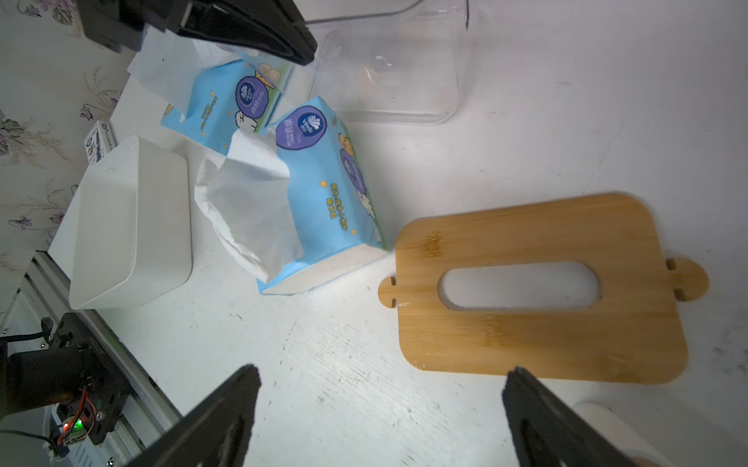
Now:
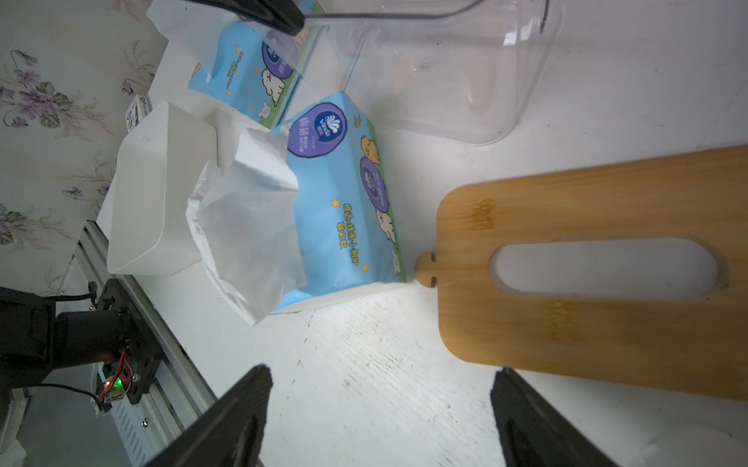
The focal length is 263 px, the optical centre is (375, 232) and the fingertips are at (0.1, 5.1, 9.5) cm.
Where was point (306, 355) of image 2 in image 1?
[282, 376]
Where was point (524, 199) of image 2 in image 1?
[463, 231]
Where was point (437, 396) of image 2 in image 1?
[400, 402]
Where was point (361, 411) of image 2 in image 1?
[334, 424]
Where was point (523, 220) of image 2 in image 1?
[463, 248]
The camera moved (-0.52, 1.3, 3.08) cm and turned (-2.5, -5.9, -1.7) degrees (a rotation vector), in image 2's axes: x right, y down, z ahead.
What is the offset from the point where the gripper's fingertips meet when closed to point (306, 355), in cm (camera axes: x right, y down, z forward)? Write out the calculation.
In image 1: (282, 376)
Lens distortion: small
With the camera's turn undone = (282, 376) rotated by (2.5, 5.9, 1.7) degrees = (309, 355)
Shift in x = 309 - 306 = 3 px, too small to triangulate
Estimated depth: about 23.1 cm
Right of the camera: about -6.1 cm
Down from the camera: about 10.1 cm
Offset = (right, down, depth) - fingertips = (-6.1, 10.1, 23.1) - (0.1, 5.1, 9.5) = (-6.2, 5.0, 13.6) cm
Is that point where the fingertips would close? no
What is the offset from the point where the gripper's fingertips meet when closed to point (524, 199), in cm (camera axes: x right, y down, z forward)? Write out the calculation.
In image 1: (463, 231)
Lens distortion: small
With the camera's turn undone = (463, 231) rotated by (2.5, 5.9, 1.7) degrees = (495, 222)
Shift in x = 495 - 524 = -29 px
Pixels from centre = 495 - 375 = 120 px
Depth = (focal length * move right - pixels from centre * move ahead) / shift = (263 * (-0.52) - 120 * 3.08) / (-29) = (-136.76 - 369.6) / (-29) = -506.36 / (-29) = 17.5 cm
Right of the camera = (x - centre x) * depth / focal length = (524 - 375) * 17.5 / 263 = 9.9 cm
Down from the camera = (y - centre y) * depth / focal length = (199 - 232) * 17.5 / 263 = -2.2 cm
Offset = (right, down, depth) - fingertips = (9.9, -2.2, 17.5) - (0.1, 5.1, 9.5) = (9.8, -7.3, 8.0) cm
Is that point where the fingertips would close? no
